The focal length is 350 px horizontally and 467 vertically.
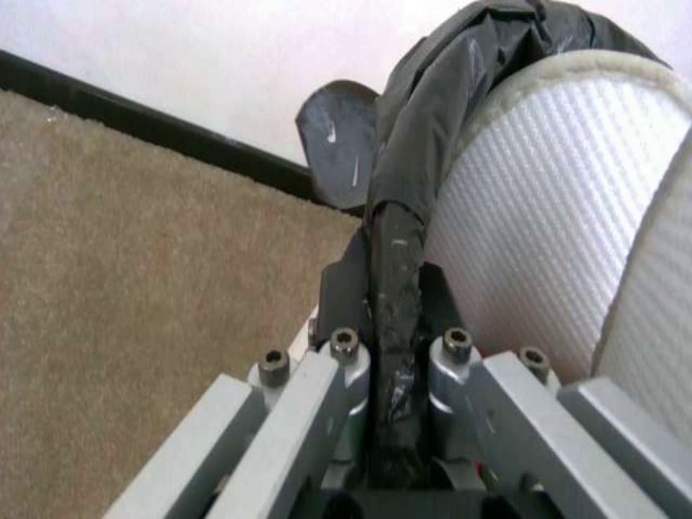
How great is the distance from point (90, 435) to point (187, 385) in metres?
0.105

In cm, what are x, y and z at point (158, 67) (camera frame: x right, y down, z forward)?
(-23.4, -18.1, 43.6)

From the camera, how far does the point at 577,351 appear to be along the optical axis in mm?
154

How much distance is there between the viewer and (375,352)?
0.094 meters

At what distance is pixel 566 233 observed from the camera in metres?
0.141

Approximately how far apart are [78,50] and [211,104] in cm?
15.8

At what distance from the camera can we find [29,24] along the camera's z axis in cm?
40.4

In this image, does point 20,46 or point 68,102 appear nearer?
point 20,46

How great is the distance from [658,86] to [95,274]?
53.8 centimetres

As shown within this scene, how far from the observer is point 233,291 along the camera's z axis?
504 mm

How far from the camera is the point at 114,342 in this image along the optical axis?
426 mm

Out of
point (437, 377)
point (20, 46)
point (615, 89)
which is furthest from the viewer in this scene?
point (20, 46)

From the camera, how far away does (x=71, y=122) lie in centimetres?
49.2

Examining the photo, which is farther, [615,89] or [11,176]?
[11,176]

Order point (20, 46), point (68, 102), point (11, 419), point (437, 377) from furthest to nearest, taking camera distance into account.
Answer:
point (68, 102)
point (20, 46)
point (11, 419)
point (437, 377)

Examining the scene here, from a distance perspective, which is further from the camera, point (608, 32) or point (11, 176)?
point (11, 176)

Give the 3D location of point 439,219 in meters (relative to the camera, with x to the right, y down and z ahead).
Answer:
(0.041, -0.013, 0.154)

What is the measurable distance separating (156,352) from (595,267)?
0.461m

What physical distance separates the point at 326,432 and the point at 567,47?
134 millimetres

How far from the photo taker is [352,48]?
15.60 inches

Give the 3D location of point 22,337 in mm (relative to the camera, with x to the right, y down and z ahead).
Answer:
(-366, 67, 393)

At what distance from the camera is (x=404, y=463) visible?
0.085m
